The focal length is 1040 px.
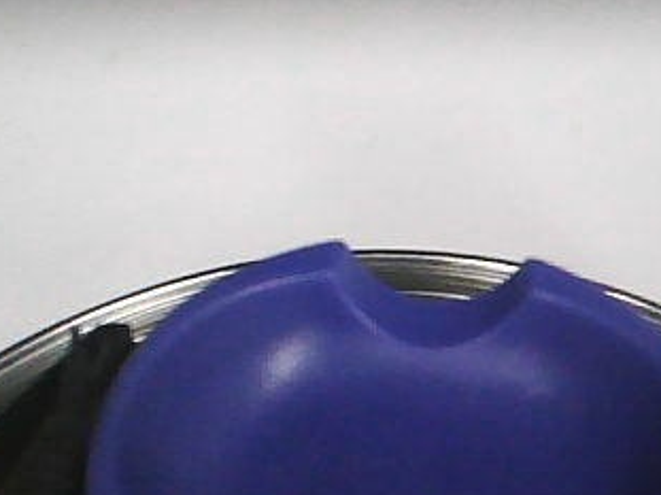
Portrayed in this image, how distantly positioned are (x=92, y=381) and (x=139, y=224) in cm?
33.5

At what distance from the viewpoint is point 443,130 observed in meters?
0.435

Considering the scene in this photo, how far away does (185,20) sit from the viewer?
1.297 feet

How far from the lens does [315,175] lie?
0.434m

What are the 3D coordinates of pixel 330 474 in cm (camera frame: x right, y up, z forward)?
(0.0, -2.1, 10.2)

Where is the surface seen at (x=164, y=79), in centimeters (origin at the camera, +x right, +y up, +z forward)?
(-6.4, 6.5, 40.4)

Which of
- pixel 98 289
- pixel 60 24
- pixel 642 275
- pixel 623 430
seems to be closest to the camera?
pixel 623 430

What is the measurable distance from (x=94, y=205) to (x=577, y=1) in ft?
0.694

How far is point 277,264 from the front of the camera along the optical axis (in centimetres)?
11.2

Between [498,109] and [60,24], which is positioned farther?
[498,109]

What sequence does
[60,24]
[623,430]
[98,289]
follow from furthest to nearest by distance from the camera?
[98,289]
[60,24]
[623,430]

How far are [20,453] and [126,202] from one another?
345mm

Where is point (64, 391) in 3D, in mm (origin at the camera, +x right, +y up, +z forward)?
(-23, -12, 97)

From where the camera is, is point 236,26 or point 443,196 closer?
point 236,26

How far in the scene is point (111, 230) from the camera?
0.429m

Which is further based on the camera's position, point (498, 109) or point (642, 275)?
point (642, 275)

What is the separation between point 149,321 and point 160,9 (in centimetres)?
23.8

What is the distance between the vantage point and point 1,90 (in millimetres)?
395

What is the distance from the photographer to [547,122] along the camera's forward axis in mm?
442

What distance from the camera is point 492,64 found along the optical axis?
1.396 feet

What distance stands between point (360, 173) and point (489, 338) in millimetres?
331

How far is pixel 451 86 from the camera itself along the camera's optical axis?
0.426 metres

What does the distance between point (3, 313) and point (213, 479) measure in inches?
14.11
